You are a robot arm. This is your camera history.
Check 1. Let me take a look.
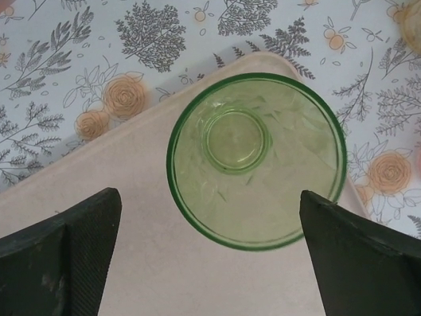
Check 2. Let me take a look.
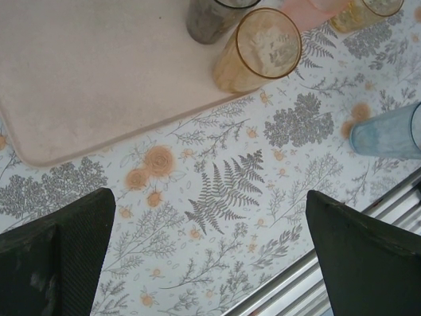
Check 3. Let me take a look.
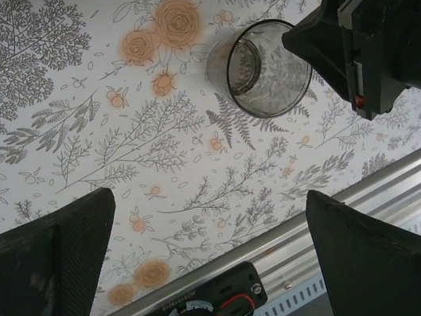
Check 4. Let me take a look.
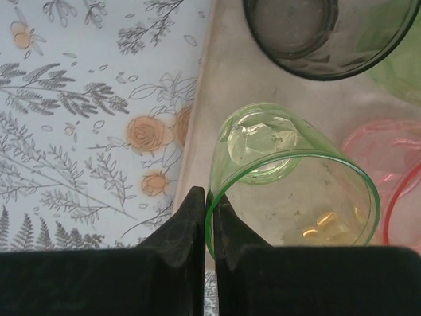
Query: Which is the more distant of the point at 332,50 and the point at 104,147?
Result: The point at 104,147.
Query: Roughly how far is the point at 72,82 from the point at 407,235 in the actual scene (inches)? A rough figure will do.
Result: 11 inches.
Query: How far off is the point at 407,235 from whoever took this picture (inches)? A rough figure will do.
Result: 10 inches.
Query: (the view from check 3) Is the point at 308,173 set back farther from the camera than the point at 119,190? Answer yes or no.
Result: Yes.
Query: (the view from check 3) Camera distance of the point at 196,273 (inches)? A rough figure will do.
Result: 15 inches.
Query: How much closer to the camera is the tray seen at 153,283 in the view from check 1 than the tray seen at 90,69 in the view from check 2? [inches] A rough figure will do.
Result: 5 inches.
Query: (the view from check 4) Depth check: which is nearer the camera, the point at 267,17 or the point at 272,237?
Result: The point at 267,17.
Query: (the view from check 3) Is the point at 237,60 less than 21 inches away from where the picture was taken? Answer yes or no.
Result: Yes.
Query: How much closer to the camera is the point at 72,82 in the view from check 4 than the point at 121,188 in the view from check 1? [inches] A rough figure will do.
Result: 3 inches.
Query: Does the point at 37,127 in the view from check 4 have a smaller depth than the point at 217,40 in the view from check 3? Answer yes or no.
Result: Yes.
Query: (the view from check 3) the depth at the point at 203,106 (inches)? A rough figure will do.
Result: 12 inches.
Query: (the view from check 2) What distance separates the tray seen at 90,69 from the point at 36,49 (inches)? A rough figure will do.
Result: 3 inches.
